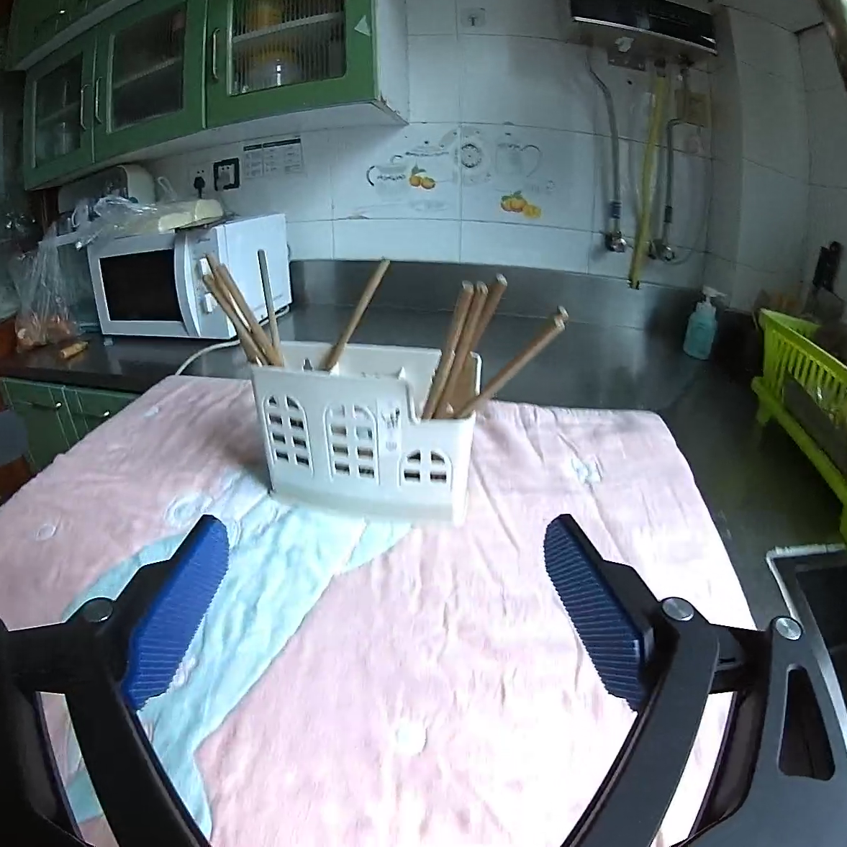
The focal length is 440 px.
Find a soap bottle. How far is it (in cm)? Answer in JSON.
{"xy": [701, 325], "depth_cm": 80.4}
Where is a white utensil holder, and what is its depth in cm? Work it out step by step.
Location: (346, 435)
Edge pixels: (261, 425), (472, 437)
Size in pixels = √((472 - 261)² + (437 - 425)²) = 211 px
True size ≈ 19.0 cm
Distance = focal length · true size / size in pixels = 440 · 19.0 / 211 = 39.6 cm
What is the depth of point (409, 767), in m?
0.20
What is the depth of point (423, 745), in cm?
21.1
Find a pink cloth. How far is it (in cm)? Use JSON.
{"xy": [438, 705], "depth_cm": 23.7}
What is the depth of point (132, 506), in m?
0.41
